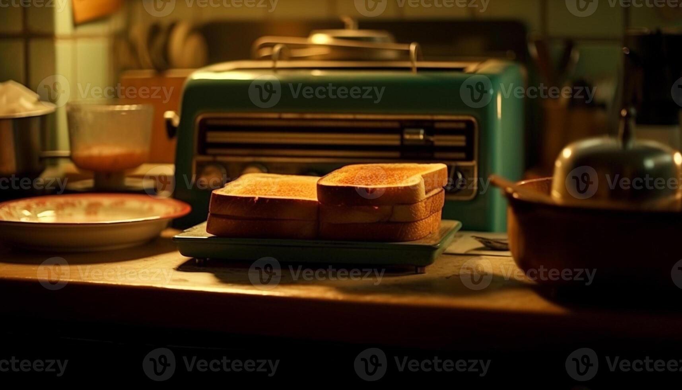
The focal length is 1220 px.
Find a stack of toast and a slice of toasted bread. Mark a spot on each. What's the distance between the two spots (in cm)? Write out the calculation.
Stack of toast: pixel (333, 205), depth ≈ 108.8 cm
Slice of toasted bread: pixel (381, 184), depth ≈ 110.4 cm
Difference across the image ≈ 4.7 cm
Depth difference = 110.4 - 108.8 = 1.6 cm
Distance = √(difference across the image² + depth difference²) = √(4.7² + 1.6²) = 5.0 cm
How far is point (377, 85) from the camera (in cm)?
127.4
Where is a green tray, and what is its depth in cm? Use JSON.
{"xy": [318, 249], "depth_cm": 109.2}
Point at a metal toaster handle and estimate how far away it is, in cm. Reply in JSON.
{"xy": [339, 42], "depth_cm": 145.4}
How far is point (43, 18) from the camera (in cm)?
153.4
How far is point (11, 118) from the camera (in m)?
1.357
